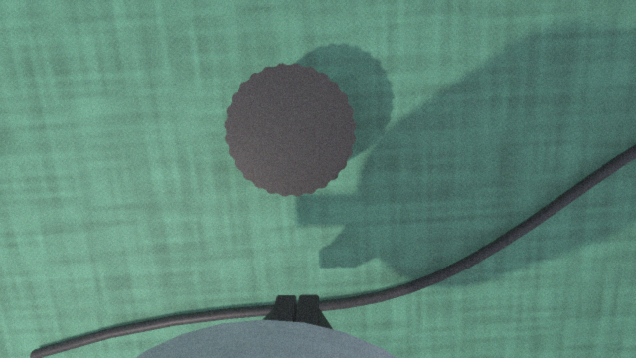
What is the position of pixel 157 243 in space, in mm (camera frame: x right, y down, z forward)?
(-87, 35, 149)

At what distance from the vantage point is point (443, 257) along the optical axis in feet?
0.497

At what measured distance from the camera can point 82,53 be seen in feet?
0.436

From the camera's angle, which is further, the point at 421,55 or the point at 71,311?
the point at 71,311

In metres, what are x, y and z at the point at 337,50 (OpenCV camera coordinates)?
(0.009, -0.063, 0.134)

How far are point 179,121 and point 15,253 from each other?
11.8 cm

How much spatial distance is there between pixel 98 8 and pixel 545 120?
8.93 inches

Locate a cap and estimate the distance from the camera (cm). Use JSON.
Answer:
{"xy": [289, 129], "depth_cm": 10.9}

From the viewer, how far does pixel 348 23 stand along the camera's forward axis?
132 millimetres

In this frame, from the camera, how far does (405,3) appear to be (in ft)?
0.429

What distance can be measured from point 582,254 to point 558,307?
0.111 feet

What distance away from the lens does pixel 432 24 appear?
0.132 meters

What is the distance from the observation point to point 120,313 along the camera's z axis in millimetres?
155

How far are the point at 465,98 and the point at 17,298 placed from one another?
26.6 cm

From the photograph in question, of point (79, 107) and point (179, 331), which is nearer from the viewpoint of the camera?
point (79, 107)

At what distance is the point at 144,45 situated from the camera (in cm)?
13.3

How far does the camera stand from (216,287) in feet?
0.503
